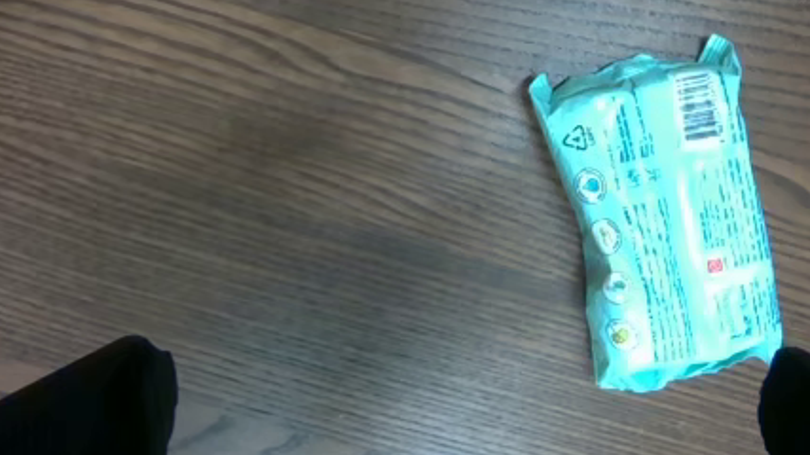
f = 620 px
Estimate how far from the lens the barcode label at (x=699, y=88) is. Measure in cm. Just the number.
22.4

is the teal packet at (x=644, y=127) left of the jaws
No.

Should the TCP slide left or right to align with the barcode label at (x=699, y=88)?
right

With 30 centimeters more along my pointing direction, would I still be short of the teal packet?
No.

